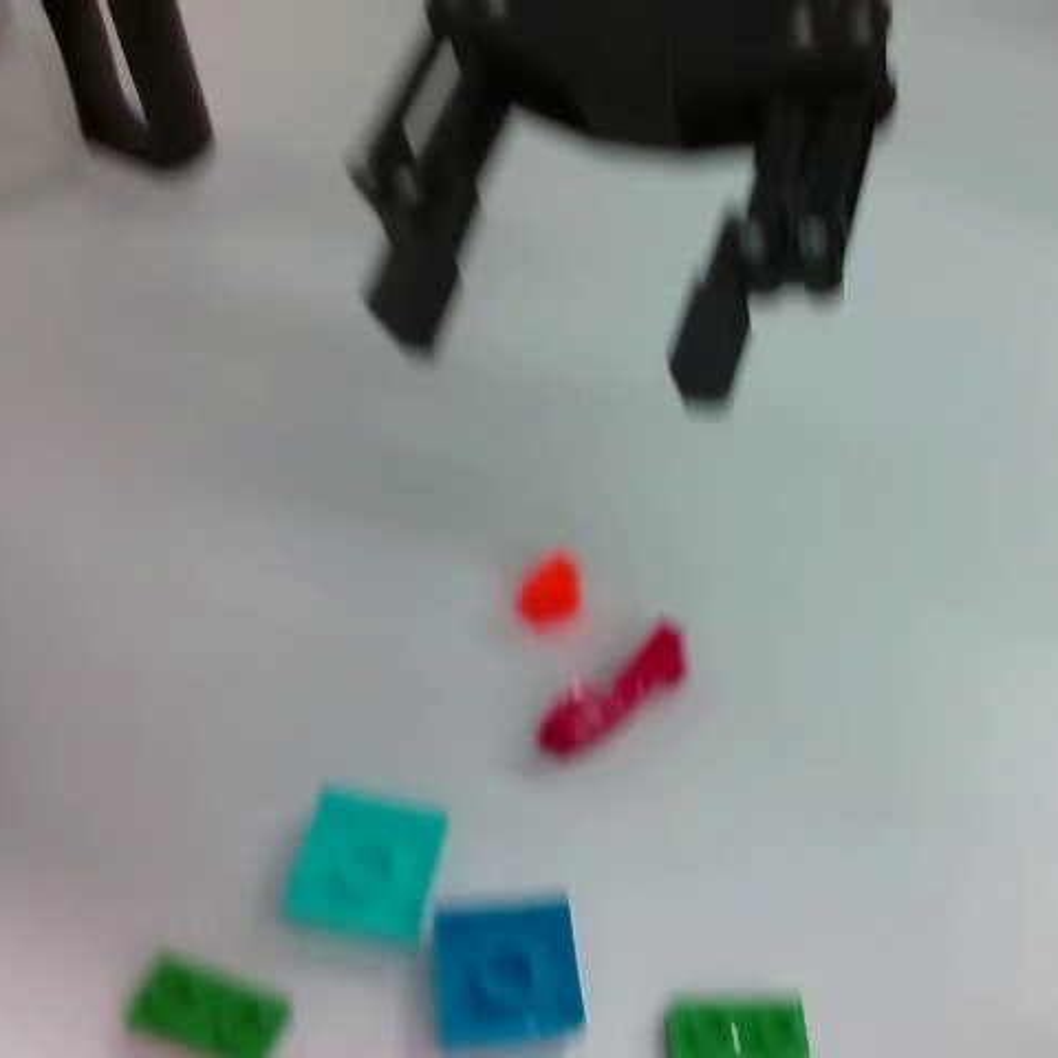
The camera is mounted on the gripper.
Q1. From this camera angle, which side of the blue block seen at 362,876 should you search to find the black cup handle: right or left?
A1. left

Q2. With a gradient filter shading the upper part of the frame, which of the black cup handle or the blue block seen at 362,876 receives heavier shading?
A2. the black cup handle

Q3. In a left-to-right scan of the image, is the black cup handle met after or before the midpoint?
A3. before

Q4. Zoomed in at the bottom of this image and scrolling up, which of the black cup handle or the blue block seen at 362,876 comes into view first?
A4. the blue block

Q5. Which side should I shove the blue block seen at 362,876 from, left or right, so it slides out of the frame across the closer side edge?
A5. right

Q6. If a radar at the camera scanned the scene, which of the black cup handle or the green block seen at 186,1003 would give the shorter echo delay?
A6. the green block

